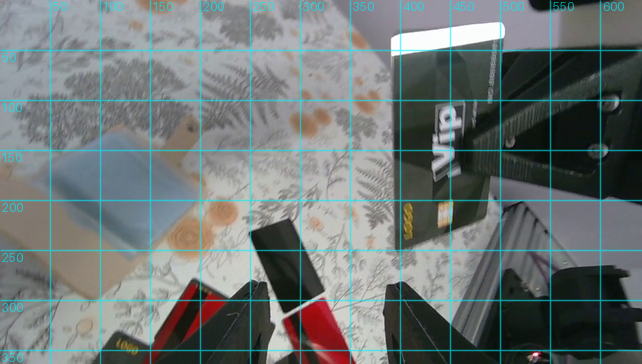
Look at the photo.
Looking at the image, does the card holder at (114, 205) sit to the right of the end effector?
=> no
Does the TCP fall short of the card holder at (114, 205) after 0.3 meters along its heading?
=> no
